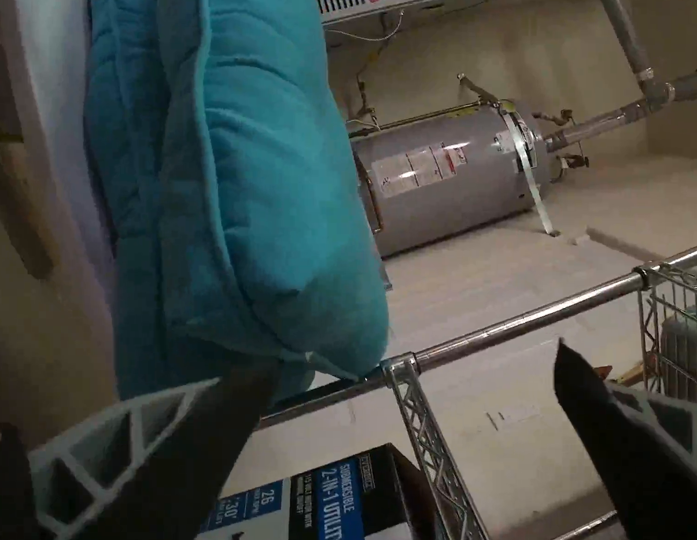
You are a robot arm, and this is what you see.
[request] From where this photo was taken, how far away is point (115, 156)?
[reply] It's roughly 0.307 m from the lens.
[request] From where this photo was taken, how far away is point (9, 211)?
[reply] It's roughly 1.290 m from the lens.
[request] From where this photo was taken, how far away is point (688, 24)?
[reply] It's roughly 2.076 m from the lens.
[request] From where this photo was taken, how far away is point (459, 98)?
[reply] It's roughly 2.565 m from the lens.
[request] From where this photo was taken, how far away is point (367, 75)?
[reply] It's roughly 2.455 m from the lens.
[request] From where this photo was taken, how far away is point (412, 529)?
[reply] It's roughly 0.358 m from the lens.
